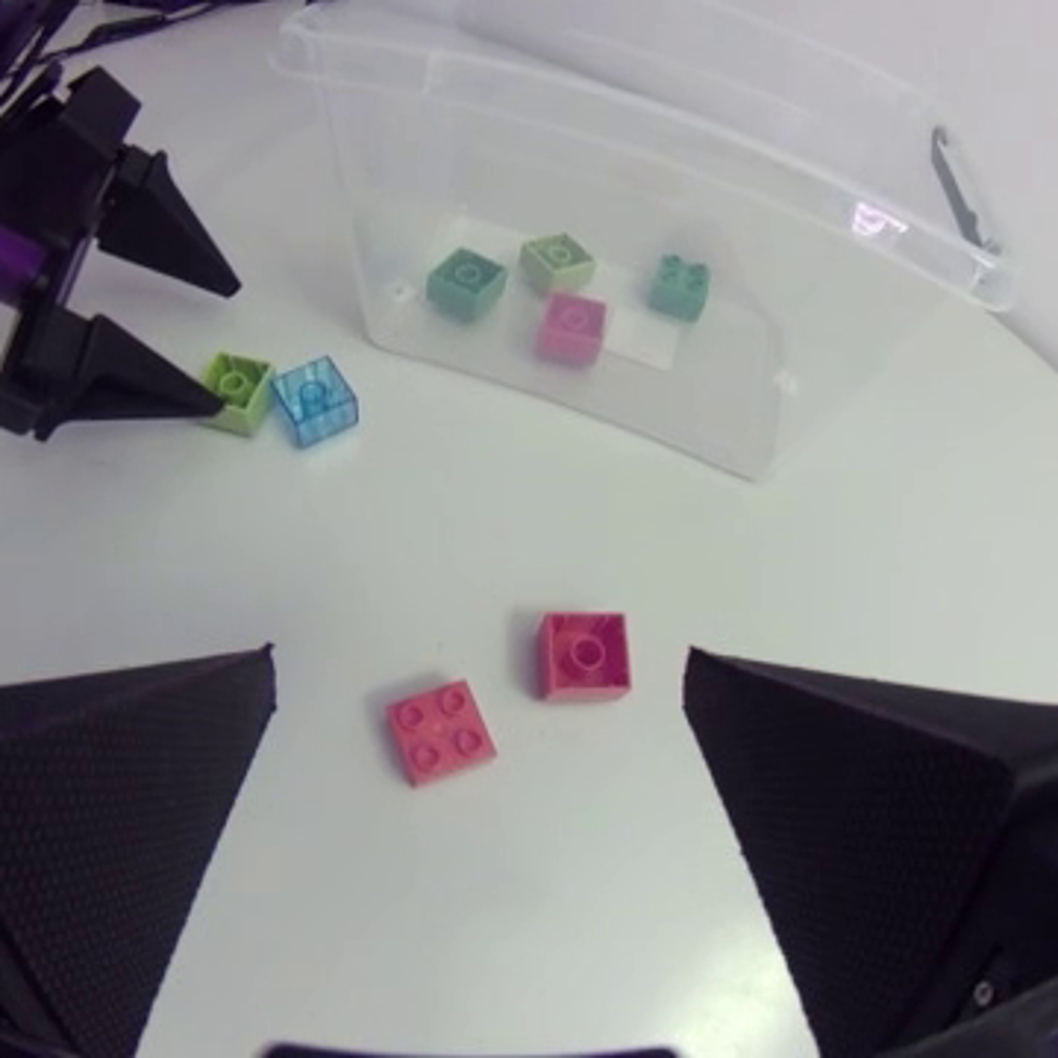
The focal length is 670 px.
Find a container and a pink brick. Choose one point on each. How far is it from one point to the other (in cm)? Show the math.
Container: pixel (642, 127), depth: about 17.7 cm
Pink brick: pixel (439, 730), depth: about 23.0 cm
Offset in the image plane: about 20.6 cm
Depth offset = 23.0 - 17.7 = 5.3 cm
Total distance = sqrt(offset in the image plane^2 + depth offset^2) = sqrt(20.6^2 + 5.3^2) = 21.3 cm
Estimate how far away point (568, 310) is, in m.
0.277
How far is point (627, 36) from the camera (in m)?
0.292
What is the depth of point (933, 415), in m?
0.371
